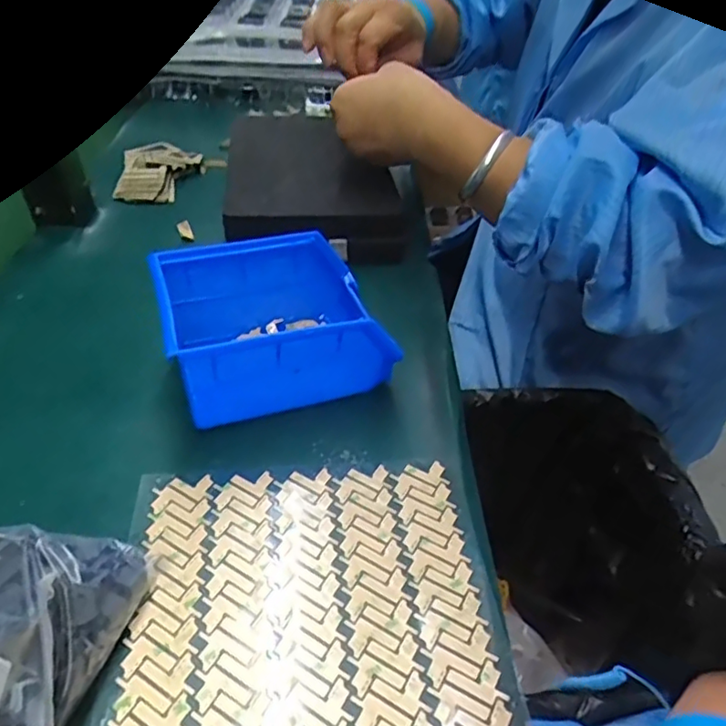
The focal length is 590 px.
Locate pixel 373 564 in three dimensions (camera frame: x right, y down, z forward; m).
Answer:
(0.005, 0.103, 0.304)

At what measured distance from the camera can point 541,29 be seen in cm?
62.2

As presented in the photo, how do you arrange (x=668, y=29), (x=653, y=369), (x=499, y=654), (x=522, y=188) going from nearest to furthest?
(x=499, y=654) → (x=522, y=188) → (x=668, y=29) → (x=653, y=369)

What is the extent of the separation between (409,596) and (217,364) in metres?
0.160

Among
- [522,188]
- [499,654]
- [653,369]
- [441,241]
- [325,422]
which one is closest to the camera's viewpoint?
[499,654]

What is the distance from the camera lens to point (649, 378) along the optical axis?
0.620m

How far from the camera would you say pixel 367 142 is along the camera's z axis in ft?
1.605

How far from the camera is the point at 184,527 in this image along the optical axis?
315 mm

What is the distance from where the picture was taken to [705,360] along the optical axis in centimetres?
57.8

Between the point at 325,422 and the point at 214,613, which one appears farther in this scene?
the point at 325,422

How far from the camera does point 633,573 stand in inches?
21.40

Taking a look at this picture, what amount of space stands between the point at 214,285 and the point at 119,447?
0.418 feet

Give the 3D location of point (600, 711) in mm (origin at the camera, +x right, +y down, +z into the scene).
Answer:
(157, 230, 390)

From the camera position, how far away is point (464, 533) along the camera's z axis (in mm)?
316

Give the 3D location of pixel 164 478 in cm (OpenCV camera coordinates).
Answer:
(-11.4, 6.6, 33.8)

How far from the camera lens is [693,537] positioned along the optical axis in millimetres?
480

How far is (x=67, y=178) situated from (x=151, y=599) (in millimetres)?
393

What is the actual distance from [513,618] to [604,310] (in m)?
0.454

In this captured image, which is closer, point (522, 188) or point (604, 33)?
point (522, 188)

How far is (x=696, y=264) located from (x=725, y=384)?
0.322 meters

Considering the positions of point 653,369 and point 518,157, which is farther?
point 653,369

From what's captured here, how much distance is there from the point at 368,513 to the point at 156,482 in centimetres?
12.1

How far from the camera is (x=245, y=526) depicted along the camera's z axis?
12.47 inches
